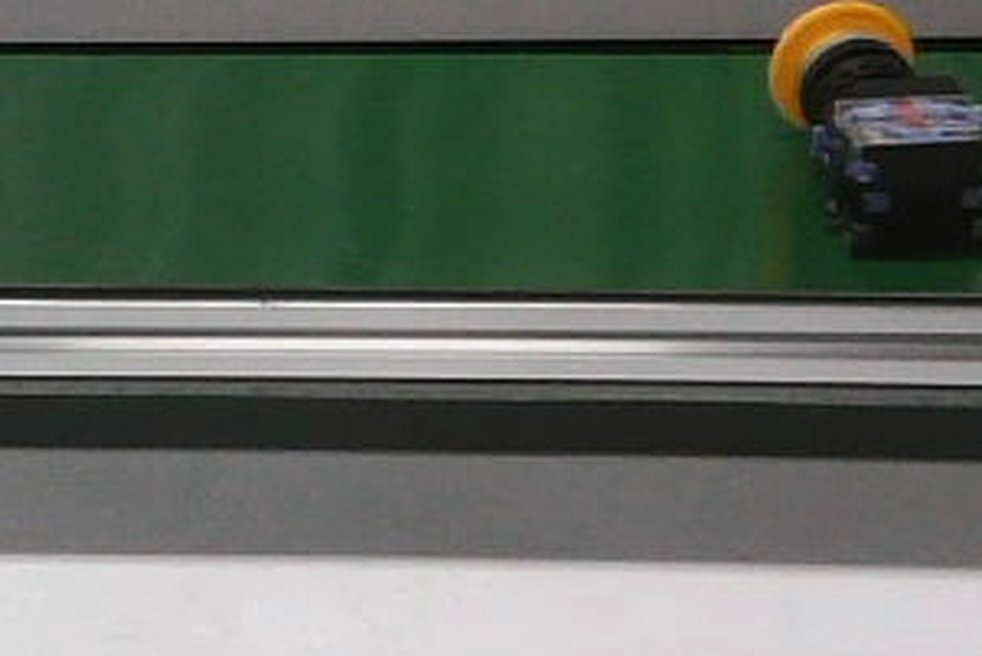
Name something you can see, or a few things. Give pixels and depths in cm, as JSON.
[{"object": "aluminium conveyor front rail", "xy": [8, 344], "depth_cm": 36.9}]
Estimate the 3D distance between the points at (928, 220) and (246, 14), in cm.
40.1
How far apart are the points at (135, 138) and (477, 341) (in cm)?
13.0
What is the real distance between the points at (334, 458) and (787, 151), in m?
0.143
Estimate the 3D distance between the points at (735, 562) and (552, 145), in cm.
12.1
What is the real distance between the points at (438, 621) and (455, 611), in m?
0.005
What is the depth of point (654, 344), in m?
0.363
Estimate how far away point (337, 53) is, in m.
0.488
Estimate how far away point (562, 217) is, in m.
0.390
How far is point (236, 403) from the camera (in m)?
0.441
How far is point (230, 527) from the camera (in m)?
0.392
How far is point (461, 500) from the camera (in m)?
0.401
